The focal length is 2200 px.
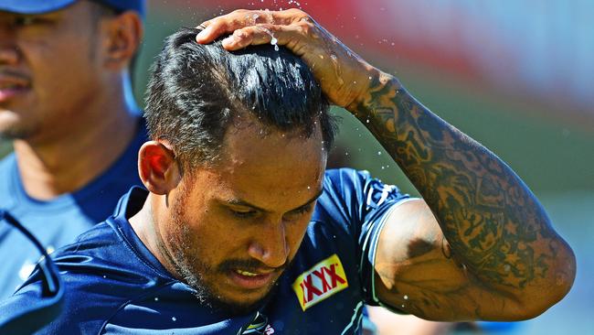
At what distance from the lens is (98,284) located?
222 inches

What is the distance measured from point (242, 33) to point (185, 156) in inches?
15.4

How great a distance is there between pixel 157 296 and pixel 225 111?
0.61 meters

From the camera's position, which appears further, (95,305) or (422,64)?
(422,64)

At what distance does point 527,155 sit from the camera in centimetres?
1803

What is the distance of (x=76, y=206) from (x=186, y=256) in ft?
8.37

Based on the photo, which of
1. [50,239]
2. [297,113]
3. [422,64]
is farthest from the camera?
[422,64]

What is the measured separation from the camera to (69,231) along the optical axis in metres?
7.95

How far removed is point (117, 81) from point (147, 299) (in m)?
2.94

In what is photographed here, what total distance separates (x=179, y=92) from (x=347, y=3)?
1191 centimetres

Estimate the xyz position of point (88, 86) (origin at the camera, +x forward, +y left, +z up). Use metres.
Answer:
(8.28, 0.79, 0.30)

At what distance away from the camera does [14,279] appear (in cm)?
770

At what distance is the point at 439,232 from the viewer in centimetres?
607

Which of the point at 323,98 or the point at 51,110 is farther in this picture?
the point at 51,110

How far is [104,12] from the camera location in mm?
8406

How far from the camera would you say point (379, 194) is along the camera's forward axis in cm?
642

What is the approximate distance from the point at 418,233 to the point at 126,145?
256cm

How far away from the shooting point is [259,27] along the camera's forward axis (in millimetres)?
5410

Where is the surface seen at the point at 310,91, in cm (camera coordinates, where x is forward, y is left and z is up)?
(543, -3, 19)

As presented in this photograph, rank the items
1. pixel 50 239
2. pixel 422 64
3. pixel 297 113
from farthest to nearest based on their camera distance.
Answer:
pixel 422 64, pixel 50 239, pixel 297 113

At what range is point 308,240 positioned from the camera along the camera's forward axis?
243 inches

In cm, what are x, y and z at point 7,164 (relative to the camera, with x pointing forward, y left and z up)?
(888, 117, 1)
